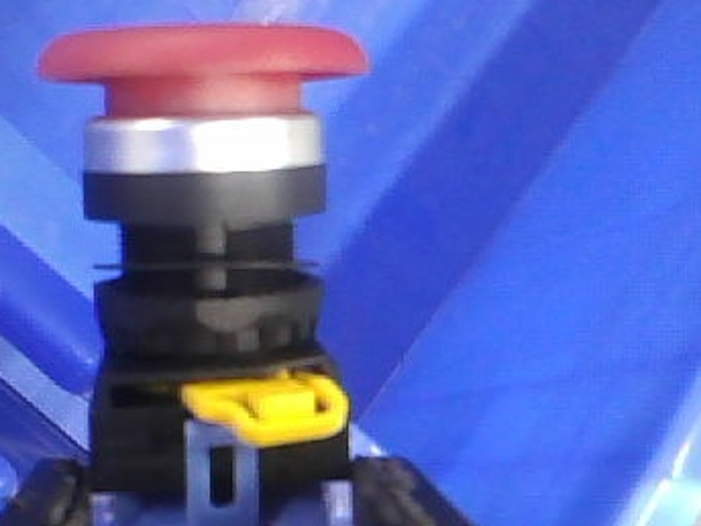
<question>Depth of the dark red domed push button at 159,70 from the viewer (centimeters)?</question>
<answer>about 11cm</answer>
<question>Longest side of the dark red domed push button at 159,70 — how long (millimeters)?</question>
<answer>about 36mm</answer>
